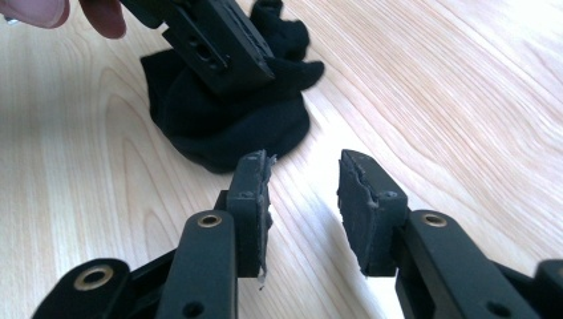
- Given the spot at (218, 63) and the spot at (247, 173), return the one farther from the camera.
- The spot at (218, 63).
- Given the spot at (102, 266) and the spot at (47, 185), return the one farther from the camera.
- The spot at (47, 185).
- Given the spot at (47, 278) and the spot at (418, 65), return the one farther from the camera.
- The spot at (418, 65).
